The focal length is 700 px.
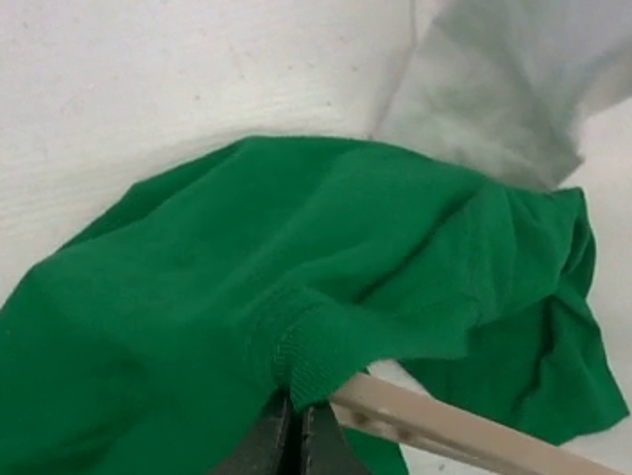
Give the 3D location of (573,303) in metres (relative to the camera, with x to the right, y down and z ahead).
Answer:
(0.126, 0.032, 0.336)

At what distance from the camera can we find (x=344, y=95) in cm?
34.4

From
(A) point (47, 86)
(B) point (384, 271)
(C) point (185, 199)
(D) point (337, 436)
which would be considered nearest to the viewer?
(D) point (337, 436)

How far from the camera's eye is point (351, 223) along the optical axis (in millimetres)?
254

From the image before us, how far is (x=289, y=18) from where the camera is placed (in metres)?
0.342

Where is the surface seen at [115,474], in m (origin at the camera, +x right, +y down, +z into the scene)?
(-0.076, 0.089, 0.256)

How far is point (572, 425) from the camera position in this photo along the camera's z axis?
34.2 cm

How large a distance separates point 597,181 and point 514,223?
96 millimetres

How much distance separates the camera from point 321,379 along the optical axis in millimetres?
145

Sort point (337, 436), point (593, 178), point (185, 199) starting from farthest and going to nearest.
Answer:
point (593, 178)
point (185, 199)
point (337, 436)

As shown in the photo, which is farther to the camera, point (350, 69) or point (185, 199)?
point (350, 69)

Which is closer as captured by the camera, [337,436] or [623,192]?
[337,436]

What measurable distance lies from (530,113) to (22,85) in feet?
0.739

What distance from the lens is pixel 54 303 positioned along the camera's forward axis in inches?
9.86

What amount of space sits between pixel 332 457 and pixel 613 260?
303 mm

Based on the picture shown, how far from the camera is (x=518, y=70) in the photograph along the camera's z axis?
28.4 centimetres

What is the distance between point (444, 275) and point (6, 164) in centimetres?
20.7

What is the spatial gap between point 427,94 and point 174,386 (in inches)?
6.95

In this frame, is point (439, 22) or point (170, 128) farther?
point (170, 128)

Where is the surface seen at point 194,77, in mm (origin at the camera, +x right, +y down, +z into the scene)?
(-56, -73, 335)

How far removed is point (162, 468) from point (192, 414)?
0.092 feet

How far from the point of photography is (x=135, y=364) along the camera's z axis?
9.49 inches

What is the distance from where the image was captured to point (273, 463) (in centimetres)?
9.8
